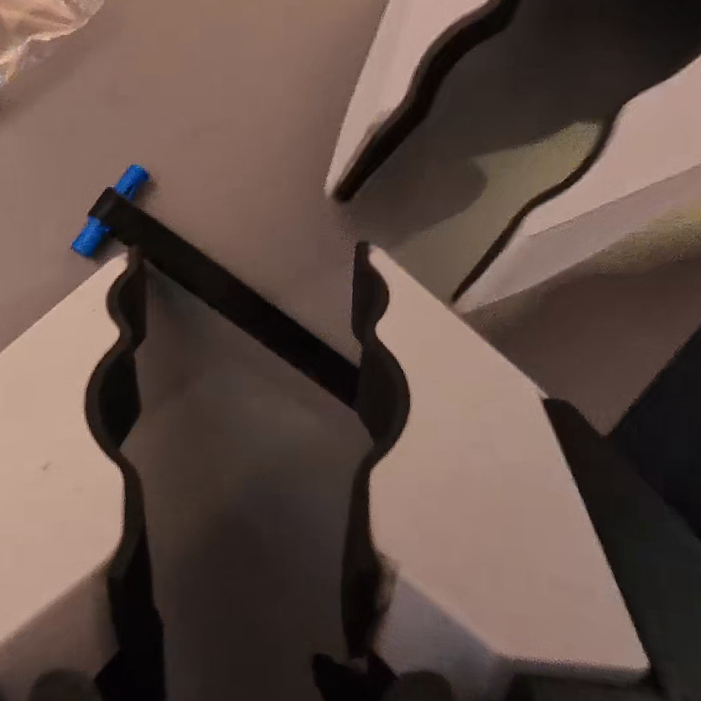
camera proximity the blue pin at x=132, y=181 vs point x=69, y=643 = point x=69, y=643
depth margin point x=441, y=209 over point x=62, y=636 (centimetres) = 11.6
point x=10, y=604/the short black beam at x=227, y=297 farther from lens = short black beam at x=227, y=297
